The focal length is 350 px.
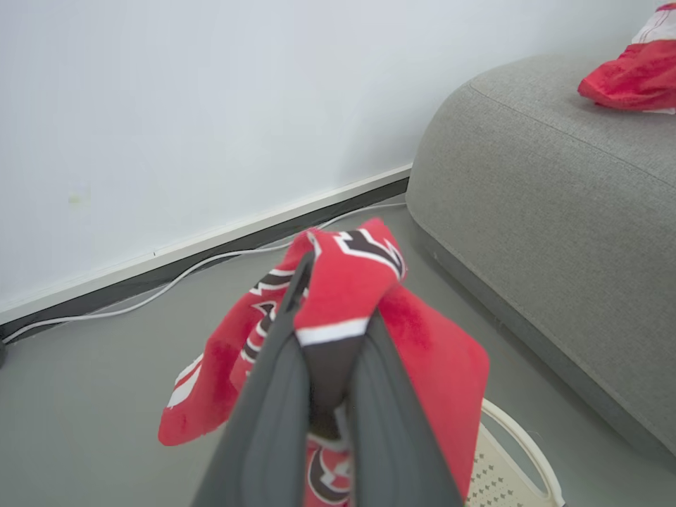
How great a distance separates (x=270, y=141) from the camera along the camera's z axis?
0.48 meters

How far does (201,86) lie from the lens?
0.38 m

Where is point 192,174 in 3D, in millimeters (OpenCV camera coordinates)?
(-194, -105, 443)

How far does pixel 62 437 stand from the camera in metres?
0.37

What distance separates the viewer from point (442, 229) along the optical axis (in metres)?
0.48

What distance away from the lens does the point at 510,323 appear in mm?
457

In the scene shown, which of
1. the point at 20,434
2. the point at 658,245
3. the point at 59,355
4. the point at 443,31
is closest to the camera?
the point at 658,245

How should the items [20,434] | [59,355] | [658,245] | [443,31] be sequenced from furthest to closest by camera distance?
[443,31] → [59,355] → [20,434] → [658,245]

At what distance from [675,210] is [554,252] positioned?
0.10 meters

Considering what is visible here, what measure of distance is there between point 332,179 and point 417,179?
0.531ft

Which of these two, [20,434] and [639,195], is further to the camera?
[20,434]

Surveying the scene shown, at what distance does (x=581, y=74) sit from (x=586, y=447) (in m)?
0.42

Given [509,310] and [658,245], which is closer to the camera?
[658,245]

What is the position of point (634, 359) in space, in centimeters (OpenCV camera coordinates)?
(27.4, 9.8, 32.5)

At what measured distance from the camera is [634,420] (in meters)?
0.35

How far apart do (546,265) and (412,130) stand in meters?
0.36

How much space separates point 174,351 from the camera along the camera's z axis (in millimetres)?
450

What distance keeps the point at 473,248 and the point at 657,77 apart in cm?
23.6

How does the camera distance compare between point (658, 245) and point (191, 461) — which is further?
point (191, 461)

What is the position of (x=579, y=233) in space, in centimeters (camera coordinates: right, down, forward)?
(22.7, -1.9, 33.2)

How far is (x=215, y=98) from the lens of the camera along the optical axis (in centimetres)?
39.5

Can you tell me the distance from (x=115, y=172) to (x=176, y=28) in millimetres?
176

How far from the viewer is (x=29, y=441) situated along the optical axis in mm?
359
